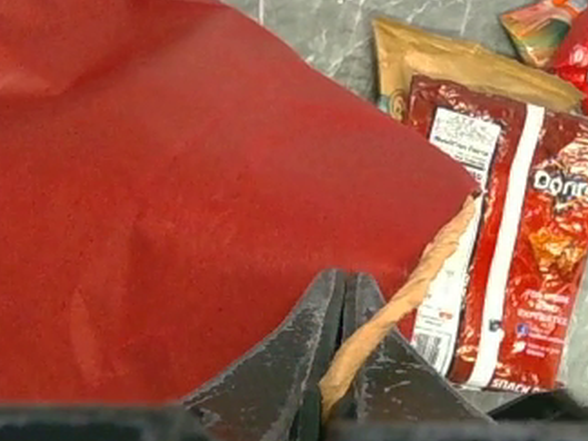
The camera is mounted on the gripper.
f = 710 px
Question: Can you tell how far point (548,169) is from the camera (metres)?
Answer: 0.540

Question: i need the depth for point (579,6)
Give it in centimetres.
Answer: 65.0

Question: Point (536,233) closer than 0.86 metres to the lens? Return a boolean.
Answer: true

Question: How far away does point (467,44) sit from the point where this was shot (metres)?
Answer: 0.569

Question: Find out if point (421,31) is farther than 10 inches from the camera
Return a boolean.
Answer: true

